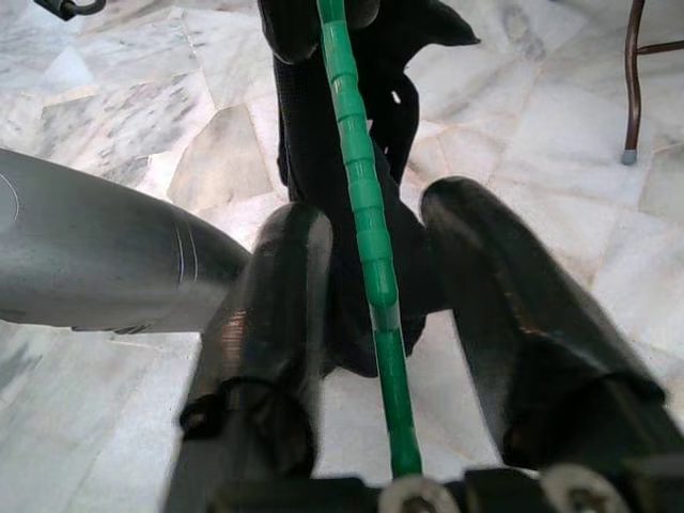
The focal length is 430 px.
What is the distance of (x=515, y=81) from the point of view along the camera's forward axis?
1.05 meters

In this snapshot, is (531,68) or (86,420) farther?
(531,68)

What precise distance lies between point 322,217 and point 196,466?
0.168 ft

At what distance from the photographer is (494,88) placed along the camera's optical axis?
105.0 centimetres

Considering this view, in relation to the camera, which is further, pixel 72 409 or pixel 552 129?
pixel 552 129

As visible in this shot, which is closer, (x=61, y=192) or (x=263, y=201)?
(x=61, y=192)

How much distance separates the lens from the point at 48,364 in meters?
0.86

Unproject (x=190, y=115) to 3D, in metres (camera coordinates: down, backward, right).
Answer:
(-0.361, -1.148, -0.412)

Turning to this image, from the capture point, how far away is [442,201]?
88 millimetres

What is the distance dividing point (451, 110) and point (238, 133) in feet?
1.75

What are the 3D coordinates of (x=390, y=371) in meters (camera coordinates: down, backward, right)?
(0.026, -0.090, 0.010)

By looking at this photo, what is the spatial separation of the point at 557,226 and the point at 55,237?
0.86 meters

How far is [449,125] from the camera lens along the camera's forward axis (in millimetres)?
1013

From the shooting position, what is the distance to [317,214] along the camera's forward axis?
0.09 m

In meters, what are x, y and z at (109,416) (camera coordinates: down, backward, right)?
(0.311, -0.789, -0.436)

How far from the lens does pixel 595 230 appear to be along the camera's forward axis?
2.746 ft

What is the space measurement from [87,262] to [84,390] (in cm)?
74.1

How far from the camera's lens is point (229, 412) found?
6.8cm

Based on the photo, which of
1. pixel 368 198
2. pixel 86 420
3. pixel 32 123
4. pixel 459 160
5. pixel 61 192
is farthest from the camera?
pixel 32 123

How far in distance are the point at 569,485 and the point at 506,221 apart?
0.131 feet

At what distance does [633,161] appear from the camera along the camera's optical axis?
0.89 m

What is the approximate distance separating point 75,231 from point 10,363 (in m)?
0.88

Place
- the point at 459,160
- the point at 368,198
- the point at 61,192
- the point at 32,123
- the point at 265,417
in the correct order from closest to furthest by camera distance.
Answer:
the point at 265,417 < the point at 368,198 < the point at 61,192 < the point at 459,160 < the point at 32,123
